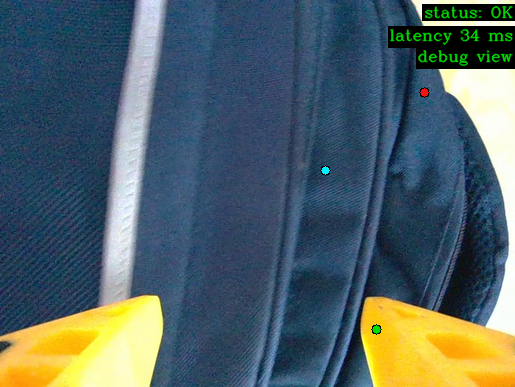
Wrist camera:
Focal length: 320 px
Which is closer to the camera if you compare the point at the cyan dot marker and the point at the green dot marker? The point at the green dot marker
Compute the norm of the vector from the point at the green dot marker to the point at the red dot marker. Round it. 4 in
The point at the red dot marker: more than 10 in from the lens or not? No
